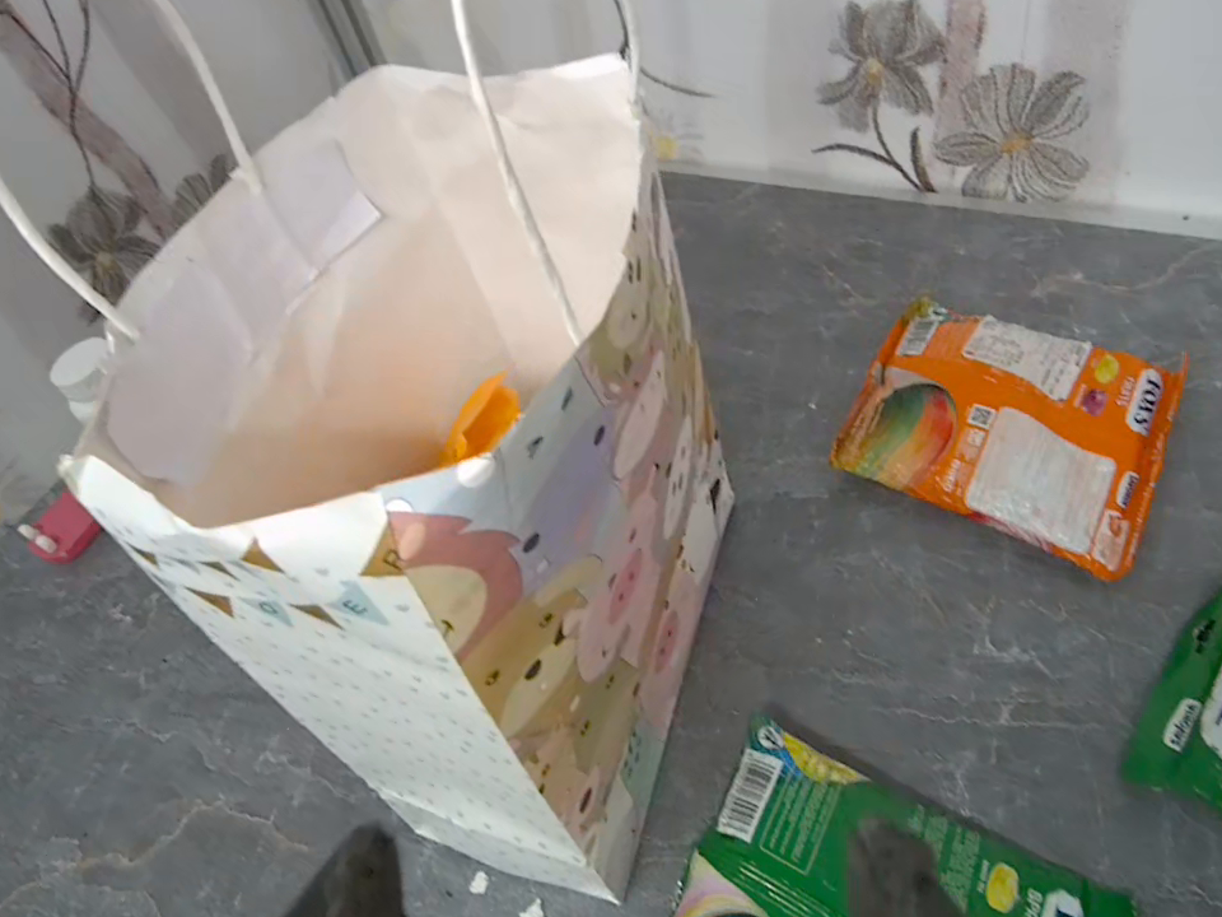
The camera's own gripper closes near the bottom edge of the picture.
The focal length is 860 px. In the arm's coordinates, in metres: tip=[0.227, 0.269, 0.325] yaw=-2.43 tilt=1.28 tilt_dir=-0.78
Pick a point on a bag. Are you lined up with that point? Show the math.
Bag: at (458, 615)
Spot straight below the gripper: below the image
Error right in the image ~ -0.063 m
Error up in the image ~ 0.092 m
Image right, in the arm's axes = (cos(yaw), sin(yaw)) = (cos(-2.43), sin(-2.43)) = (-0.757, -0.653)
Image up, in the arm's axes = (-sin(yaw), cos(yaw)) = (0.653, -0.757)
Move = error right * image right + error up * image up = -0.063 * (-0.757, -0.653) + 0.092 * (0.653, -0.757) = (0.108, -0.029) m
New position = tip + move = (0.227, 0.269) + (0.108, -0.029) = (0.335, 0.240) m
Distance to move = sqrt(0.108**2 + (-0.029)**2) = 0.112 m
Lined up (within 0.02 m)? 0.112 >= 0.02, so no
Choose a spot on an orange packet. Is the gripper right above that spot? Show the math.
Orange packet: at (1010, 424)
Spot straight below the gripper: below the image
Error right in the image ~ 0.146 m
Error up in the image ~ 0.281 m
Image right, in the arm's axes = (cos(yaw), sin(yaw)) = (cos(-2.43), sin(-2.43)) = (-0.757, -0.653)
Image up, in the arm's axes = (-sin(yaw), cos(yaw)) = (0.653, -0.757)
Move = error right * image right + error up * image up = 0.146 * (-0.757, -0.653) + 0.281 * (0.653, -0.757) = (0.073, -0.308) m
New position = tip + move = (0.227, 0.269) + (0.073, -0.308) = (0.300, -0.039) m
Distance to move = sqrt(0.073**2 + (-0.308)**2) = 0.317 m
Lined up (within 0.02 m)? 0.317 >= 0.02, so no
